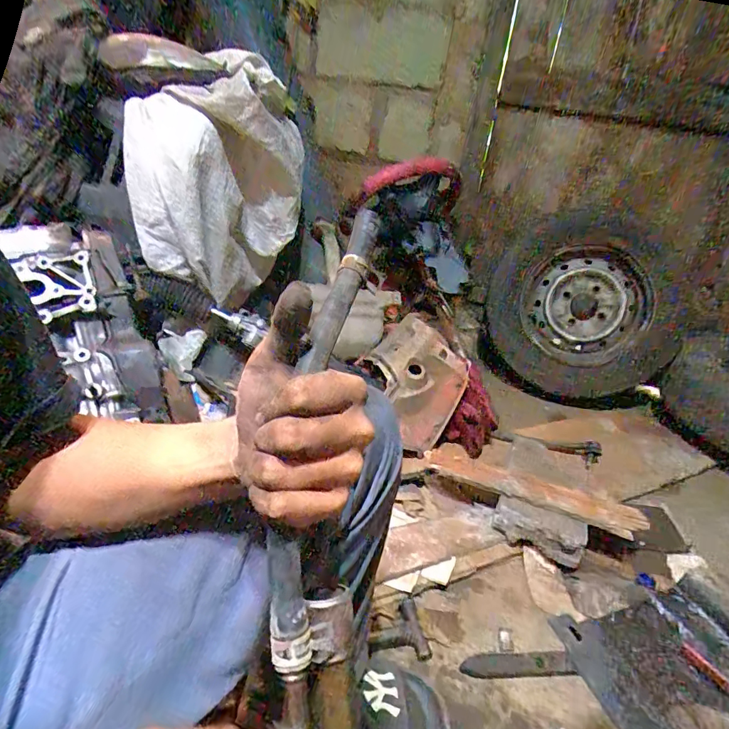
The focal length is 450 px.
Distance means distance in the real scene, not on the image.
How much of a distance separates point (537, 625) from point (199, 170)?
102.6 cm

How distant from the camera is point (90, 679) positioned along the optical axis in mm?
316

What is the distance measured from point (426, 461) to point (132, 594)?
698mm

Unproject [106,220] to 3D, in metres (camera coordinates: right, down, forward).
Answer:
(-0.534, -0.298, 0.922)

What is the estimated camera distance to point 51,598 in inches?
12.97

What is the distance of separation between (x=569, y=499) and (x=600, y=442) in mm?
301

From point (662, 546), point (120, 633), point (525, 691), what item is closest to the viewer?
point (120, 633)

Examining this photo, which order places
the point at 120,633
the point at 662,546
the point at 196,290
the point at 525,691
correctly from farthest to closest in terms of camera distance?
the point at 196,290 → the point at 662,546 → the point at 525,691 → the point at 120,633

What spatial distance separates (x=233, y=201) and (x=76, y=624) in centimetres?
83.2

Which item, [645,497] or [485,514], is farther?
[645,497]

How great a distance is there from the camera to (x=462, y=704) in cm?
64.4

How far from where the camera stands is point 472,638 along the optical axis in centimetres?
72.7

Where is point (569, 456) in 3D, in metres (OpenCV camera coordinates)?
(0.508, 0.227, 1.101)

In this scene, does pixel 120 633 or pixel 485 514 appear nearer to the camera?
pixel 120 633

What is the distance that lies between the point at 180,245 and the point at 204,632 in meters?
0.799

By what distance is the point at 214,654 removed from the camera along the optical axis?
0.336 m

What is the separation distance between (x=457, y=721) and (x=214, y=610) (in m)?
0.488

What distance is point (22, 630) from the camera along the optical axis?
320mm

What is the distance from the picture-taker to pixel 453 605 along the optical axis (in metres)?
0.768

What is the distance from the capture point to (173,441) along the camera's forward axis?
322 millimetres

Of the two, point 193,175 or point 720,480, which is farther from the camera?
point 720,480

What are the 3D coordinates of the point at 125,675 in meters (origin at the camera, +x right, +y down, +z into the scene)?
(-0.172, 0.224, 0.321)

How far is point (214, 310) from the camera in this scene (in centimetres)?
102.2
